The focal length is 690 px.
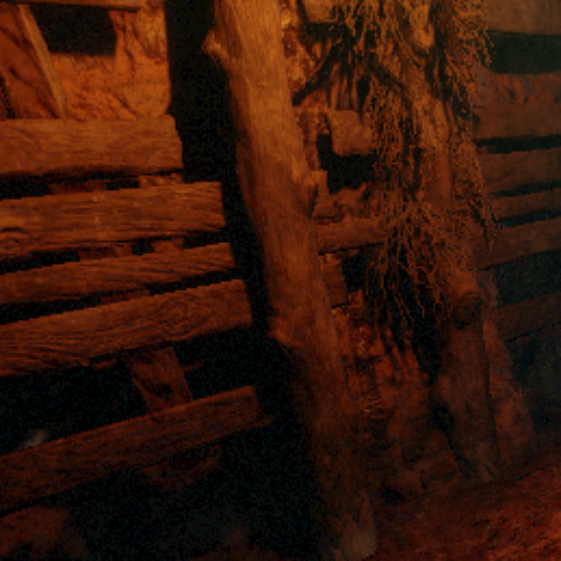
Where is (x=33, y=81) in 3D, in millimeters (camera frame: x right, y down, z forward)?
(-1032, -805, 3295)

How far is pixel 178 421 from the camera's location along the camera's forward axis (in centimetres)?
336

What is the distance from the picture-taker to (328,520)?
353 centimetres

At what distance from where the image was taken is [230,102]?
11.6 feet

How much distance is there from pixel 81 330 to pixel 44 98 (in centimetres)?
100

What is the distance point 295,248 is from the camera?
3.53m

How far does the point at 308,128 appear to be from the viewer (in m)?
4.26

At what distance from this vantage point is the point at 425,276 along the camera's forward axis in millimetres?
4054

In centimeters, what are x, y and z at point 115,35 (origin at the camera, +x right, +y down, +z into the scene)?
(-77, -113, 372)

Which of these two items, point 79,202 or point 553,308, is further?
point 553,308

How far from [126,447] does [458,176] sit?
2357 millimetres

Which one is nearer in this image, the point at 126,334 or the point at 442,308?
the point at 126,334

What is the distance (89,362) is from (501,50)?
403cm

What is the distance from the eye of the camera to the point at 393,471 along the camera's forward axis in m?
4.22

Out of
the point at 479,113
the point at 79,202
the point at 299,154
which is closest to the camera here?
the point at 79,202

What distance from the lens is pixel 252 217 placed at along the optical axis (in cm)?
351

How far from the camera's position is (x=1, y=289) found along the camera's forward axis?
3049mm

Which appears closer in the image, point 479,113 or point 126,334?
point 126,334

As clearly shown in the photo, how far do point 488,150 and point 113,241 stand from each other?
2.86m

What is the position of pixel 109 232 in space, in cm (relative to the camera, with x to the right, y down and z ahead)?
(-76, -18, 331)

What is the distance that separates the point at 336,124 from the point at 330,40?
522mm

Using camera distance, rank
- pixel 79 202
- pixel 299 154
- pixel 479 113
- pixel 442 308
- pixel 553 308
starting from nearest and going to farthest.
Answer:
pixel 79 202
pixel 299 154
pixel 442 308
pixel 479 113
pixel 553 308

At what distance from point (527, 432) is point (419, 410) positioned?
819mm
